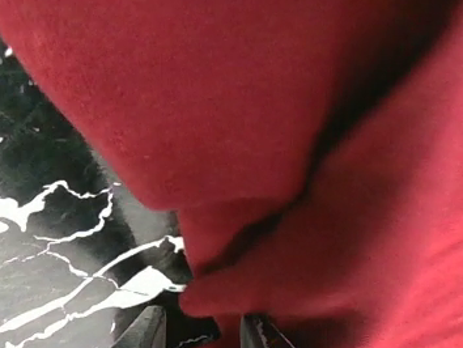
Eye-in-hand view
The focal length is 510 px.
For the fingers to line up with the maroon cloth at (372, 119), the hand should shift 3.4 centimetres right.
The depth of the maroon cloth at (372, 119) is 10.0 centimetres.
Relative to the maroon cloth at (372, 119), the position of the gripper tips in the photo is lower.
